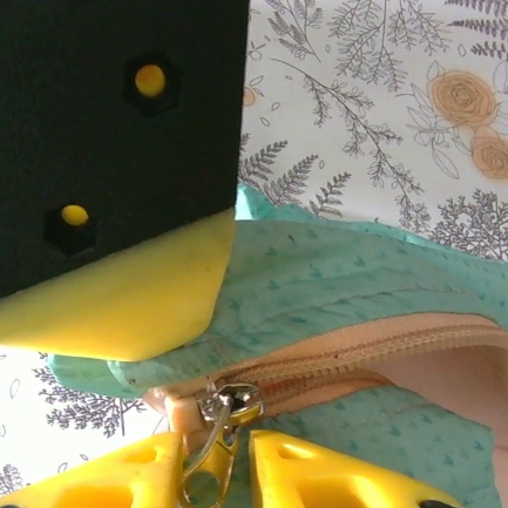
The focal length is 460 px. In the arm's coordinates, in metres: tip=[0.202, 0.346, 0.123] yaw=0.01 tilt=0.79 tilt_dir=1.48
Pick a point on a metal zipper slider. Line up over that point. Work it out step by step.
Metal zipper slider: at (236, 405)
Spot straight below the gripper: (218, 453)
Gap right in the picture ≈ 0.002 m
Gap up in the picture ≈ 0.008 m
Picture right, in the arm's axes = (cos(yaw), sin(yaw)) = (cos(0.01), sin(0.01)) = (1.000, 0.010)
Picture up, in the arm's axes = (-sin(yaw), cos(yaw)) = (-0.010, 1.000)
Move = gap right × picture right + gap up × picture up = 0.002 × (1.000, 0.010) + 0.008 × (-0.010, 1.000) = (0.002, 0.008) m
Target = tip + move = (0.202, 0.346) + (0.002, 0.008) = (0.204, 0.354) m
Length of the move = √(0.002² + 0.008²) = 0.008 m
Already lined up (within 0.02 m)? 0.008 < 0.02, so yes
